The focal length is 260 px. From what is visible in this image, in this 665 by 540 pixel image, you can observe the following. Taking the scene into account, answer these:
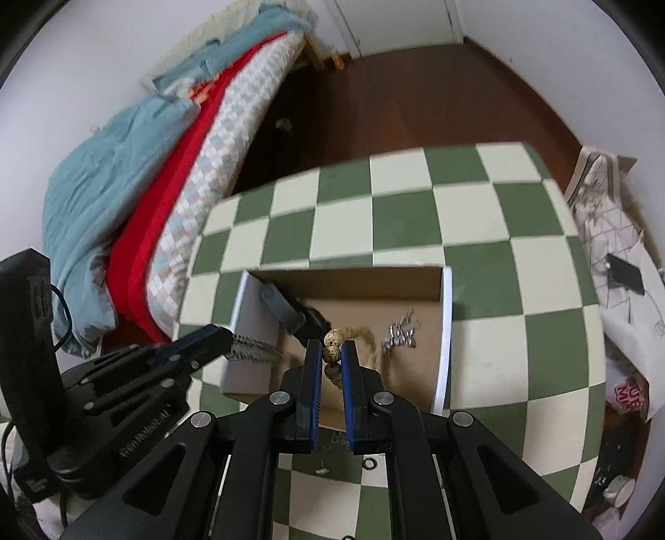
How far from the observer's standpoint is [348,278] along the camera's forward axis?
0.705 feet

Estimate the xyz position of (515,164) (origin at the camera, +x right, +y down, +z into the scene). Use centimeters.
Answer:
(23.6, -15.1, 23.9)

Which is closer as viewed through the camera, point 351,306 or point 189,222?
point 351,306

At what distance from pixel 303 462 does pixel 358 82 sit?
1.780m

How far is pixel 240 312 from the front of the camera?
0.225 m

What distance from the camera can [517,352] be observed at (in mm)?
180

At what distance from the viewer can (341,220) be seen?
1.000ft

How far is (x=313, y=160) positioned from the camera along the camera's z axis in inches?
41.77

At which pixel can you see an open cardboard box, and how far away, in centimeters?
[446,332], 15.0 centimeters

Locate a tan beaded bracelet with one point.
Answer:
(333, 347)

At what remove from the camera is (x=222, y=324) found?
31.9 cm

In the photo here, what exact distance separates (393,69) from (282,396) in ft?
6.104

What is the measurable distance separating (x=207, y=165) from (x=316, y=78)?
159.5 cm

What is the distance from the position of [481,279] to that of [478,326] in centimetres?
4.6

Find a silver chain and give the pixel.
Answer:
(254, 349)

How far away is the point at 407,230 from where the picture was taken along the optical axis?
26.6 cm

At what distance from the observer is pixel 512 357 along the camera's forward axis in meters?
0.180

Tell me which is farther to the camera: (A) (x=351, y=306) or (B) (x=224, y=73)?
(B) (x=224, y=73)

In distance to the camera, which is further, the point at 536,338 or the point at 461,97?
the point at 461,97

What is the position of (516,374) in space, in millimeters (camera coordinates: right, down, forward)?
(165, 82, 173)
